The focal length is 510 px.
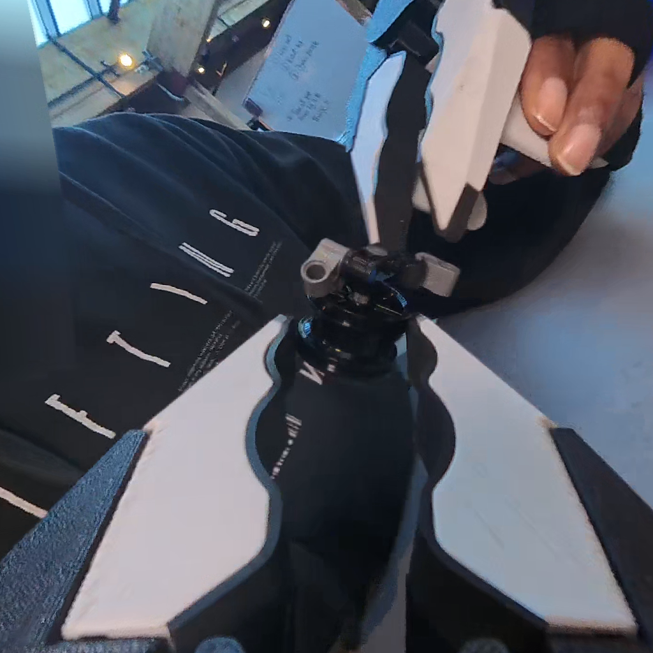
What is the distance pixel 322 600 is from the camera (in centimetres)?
22.7

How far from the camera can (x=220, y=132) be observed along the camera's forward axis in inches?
16.55

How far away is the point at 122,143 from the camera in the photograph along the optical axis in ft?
1.209

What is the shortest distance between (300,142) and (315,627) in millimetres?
362

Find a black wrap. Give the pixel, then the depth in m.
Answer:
(602, 9), 0.174 m

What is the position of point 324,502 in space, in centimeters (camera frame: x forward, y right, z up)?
(25.4, 0.0, -9.0)

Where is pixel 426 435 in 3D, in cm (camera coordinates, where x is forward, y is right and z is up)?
(10.8, 2.2, -2.4)

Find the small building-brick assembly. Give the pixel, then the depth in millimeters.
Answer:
(374, 271), 132 millimeters

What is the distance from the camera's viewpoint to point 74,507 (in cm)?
7.8

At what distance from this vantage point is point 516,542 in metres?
0.069

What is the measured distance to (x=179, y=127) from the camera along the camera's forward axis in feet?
1.313

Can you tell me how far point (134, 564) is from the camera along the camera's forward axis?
6.8cm

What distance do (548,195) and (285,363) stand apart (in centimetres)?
26.0

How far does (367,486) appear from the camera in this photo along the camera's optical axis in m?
0.268
